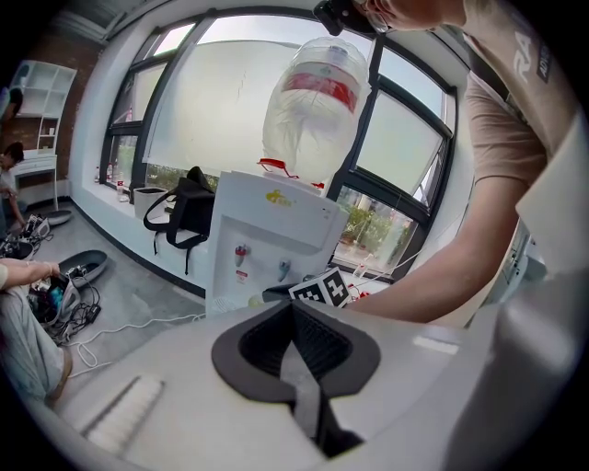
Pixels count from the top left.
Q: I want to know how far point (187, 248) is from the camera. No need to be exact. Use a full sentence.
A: From the viewpoint of this photo, point (187, 248) is 68cm away.
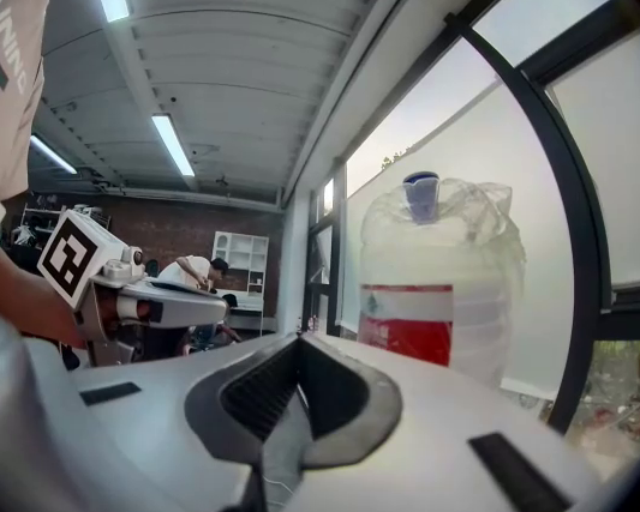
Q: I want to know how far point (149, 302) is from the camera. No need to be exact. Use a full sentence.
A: From the viewpoint of this photo, point (149, 302) is 12cm away.
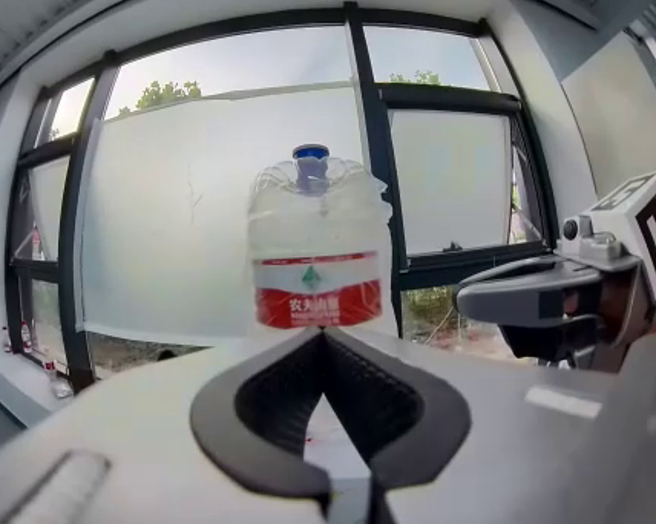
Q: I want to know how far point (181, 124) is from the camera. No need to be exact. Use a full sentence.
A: From the viewpoint of this photo, point (181, 124) is 95cm away.
